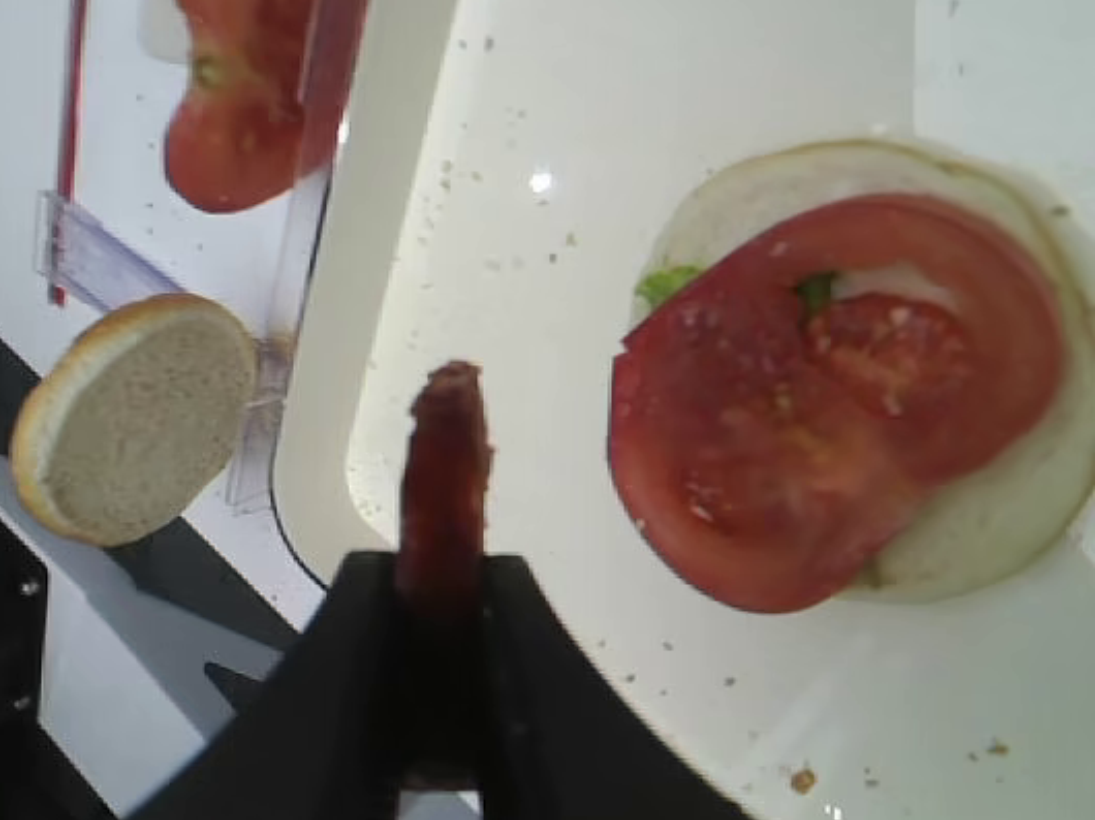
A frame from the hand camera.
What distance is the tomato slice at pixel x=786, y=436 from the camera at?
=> Estimated at 19.6 cm.
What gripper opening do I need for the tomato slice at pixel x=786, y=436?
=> I'd put it at 5.7 cm.
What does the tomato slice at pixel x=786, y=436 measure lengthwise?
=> I'd say 9.0 cm.
